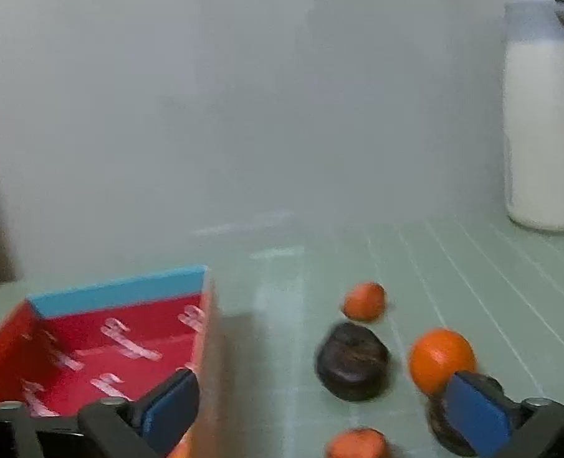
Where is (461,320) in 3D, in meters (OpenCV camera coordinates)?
(0.134, 0.068, 0.327)

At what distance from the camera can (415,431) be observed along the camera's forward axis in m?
0.225

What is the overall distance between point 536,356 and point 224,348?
22.8 centimetres

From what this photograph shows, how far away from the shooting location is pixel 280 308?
403 mm

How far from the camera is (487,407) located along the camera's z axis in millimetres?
103

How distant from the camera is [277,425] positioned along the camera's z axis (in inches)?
9.92

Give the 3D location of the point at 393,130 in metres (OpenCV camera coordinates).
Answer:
(0.138, -0.125, 0.564)

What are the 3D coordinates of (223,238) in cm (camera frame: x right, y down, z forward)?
(-7.9, 1.3, 62.6)

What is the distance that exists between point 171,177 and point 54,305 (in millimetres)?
289

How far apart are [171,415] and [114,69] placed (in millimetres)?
575

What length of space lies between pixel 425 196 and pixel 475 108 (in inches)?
5.22

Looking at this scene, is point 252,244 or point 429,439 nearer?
point 429,439

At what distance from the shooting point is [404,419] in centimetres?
23.6

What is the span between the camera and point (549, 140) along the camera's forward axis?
0.424 meters

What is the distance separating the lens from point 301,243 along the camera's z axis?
562 mm

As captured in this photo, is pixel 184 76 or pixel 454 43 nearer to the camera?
pixel 454 43

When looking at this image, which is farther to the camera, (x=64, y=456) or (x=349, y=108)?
(x=349, y=108)

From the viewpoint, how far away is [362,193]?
59.0 centimetres

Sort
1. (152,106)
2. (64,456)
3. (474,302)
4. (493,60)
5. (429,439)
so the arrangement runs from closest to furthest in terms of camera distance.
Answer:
(64,456) → (429,439) → (474,302) → (493,60) → (152,106)

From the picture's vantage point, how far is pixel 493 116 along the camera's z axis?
54.2 cm

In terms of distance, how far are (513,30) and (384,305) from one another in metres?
0.336

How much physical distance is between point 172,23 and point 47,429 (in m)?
0.572

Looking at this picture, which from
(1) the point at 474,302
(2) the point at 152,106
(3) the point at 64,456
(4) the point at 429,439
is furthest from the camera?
(2) the point at 152,106
